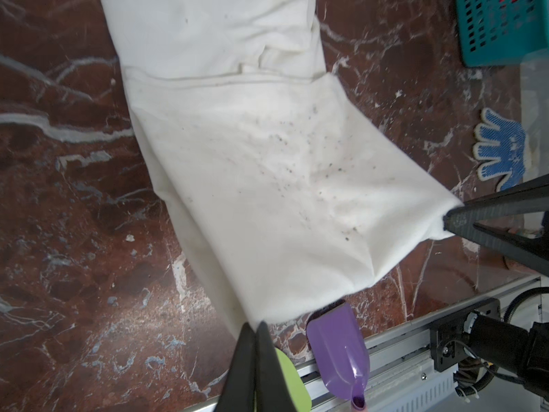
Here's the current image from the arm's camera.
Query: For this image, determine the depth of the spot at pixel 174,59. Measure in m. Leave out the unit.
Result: 0.188
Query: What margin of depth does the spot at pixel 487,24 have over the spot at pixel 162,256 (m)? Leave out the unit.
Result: 0.188
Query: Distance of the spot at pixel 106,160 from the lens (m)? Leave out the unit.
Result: 0.174
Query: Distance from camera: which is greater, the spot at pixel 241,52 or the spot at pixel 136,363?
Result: spot at pixel 241,52
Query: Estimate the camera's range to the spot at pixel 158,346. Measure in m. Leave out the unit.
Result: 0.193
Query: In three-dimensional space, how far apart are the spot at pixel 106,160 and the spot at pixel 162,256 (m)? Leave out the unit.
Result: 0.086
